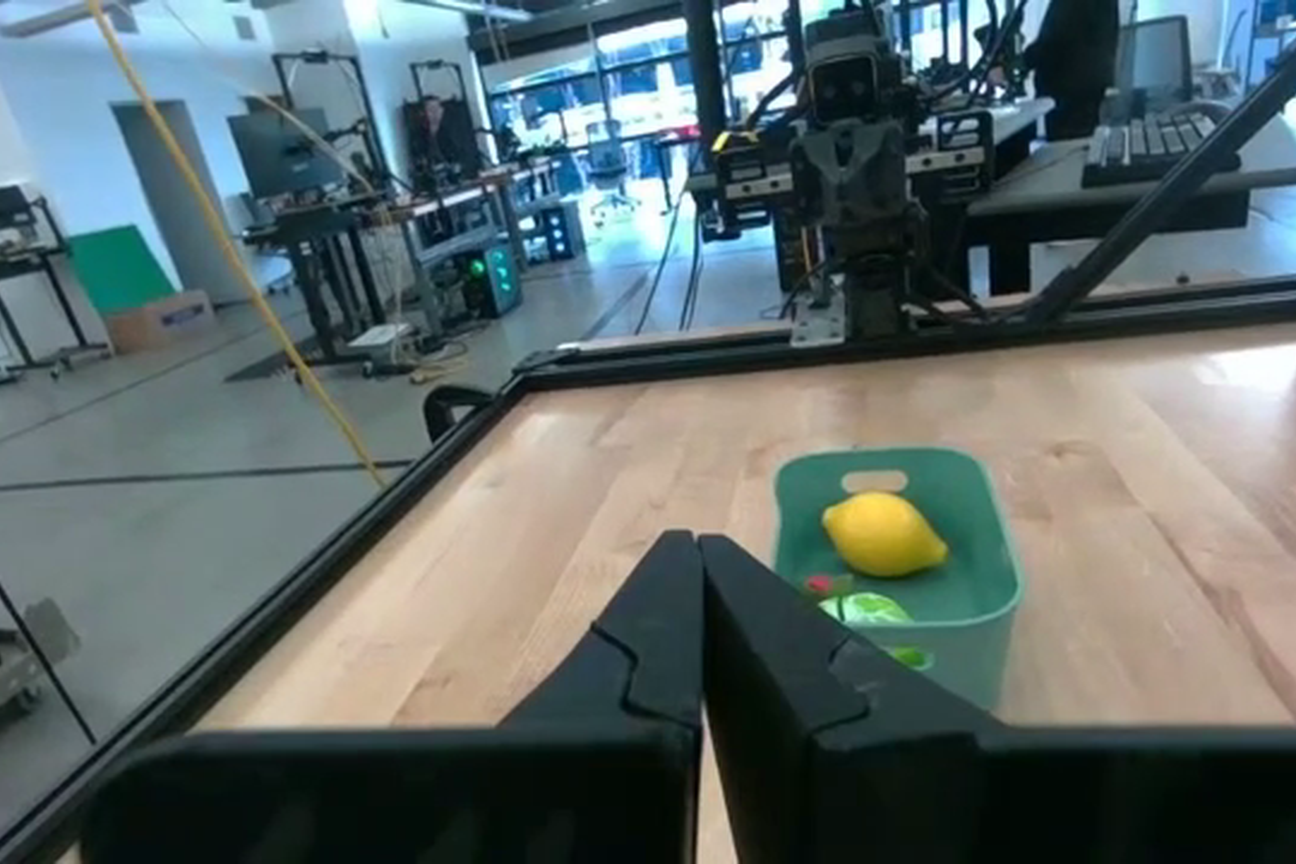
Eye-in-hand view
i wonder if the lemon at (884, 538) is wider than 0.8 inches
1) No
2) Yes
2
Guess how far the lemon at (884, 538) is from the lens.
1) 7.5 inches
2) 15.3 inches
2
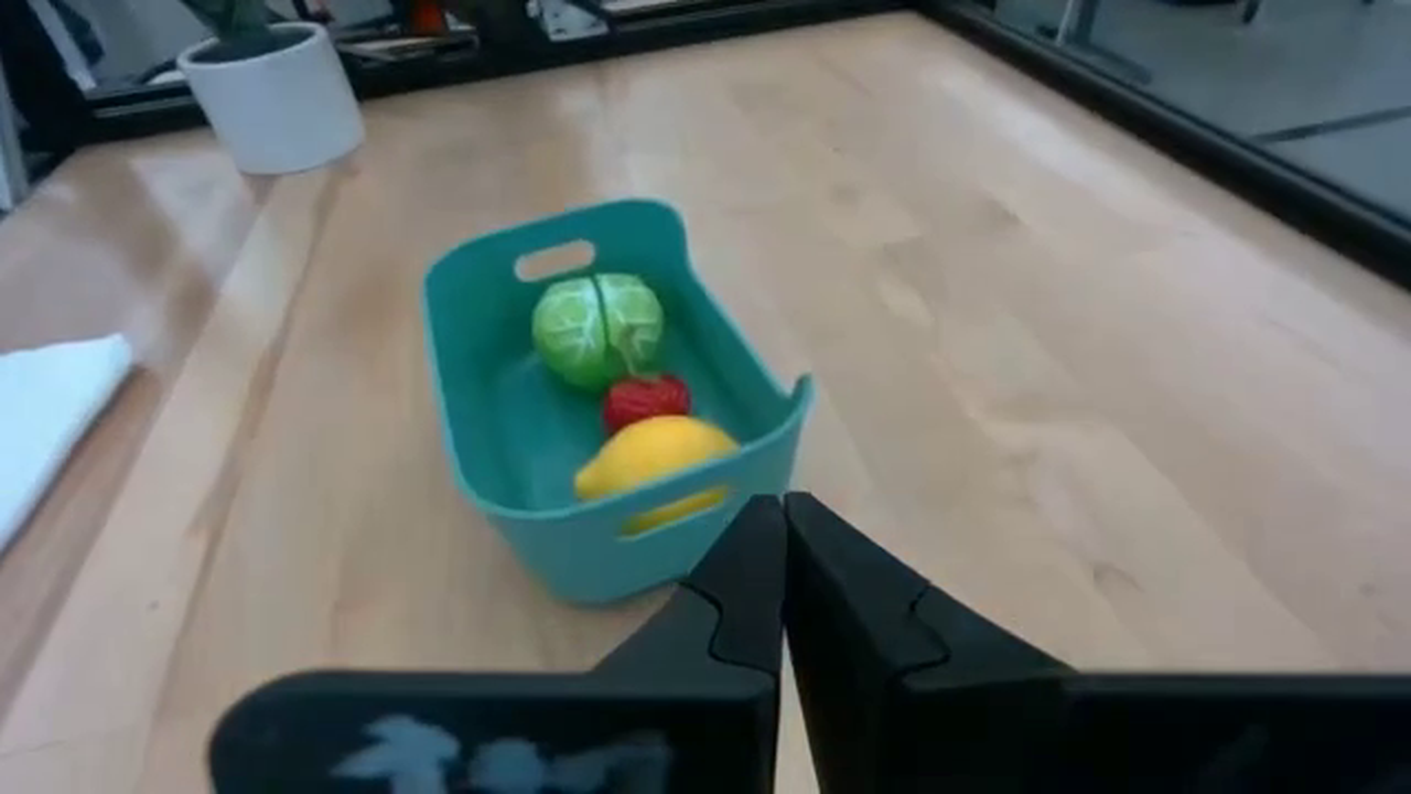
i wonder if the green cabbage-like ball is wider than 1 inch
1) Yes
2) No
1
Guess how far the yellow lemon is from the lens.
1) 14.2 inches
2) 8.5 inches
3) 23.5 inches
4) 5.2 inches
2
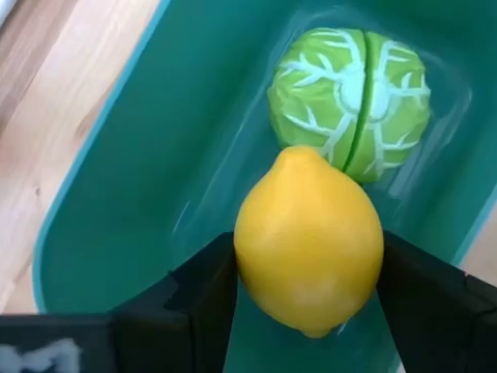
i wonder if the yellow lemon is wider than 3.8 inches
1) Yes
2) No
2
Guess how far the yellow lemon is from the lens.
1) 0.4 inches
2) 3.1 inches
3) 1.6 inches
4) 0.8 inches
2
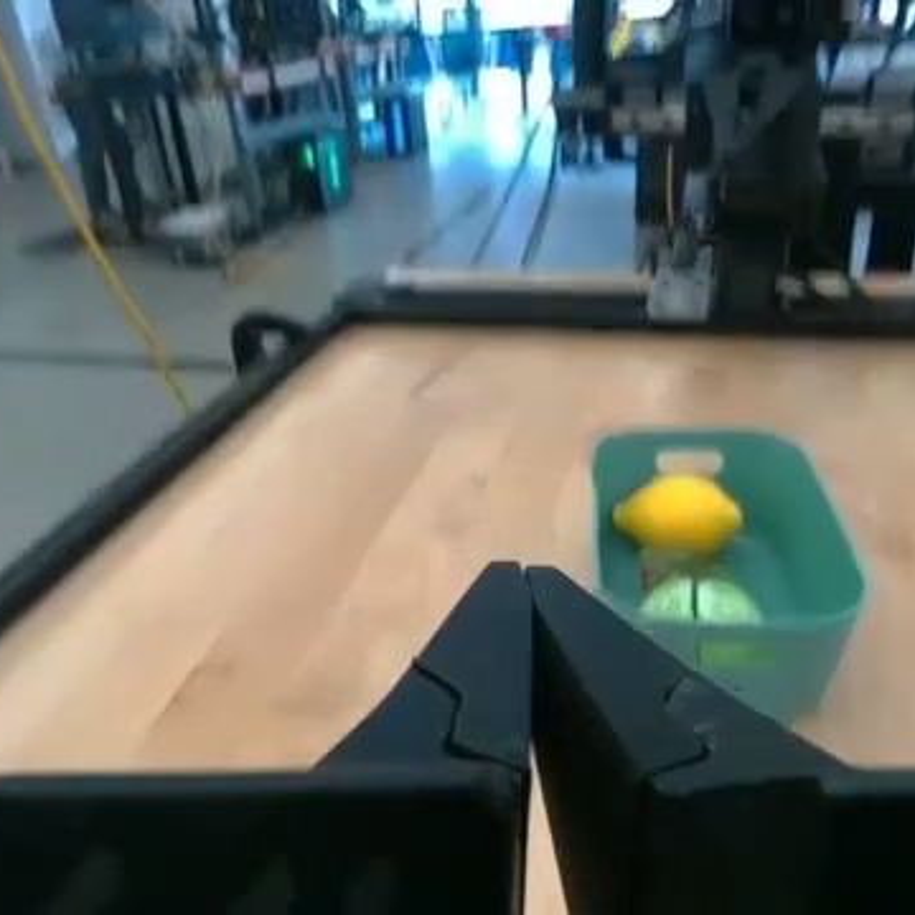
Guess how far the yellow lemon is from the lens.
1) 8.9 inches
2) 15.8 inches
2
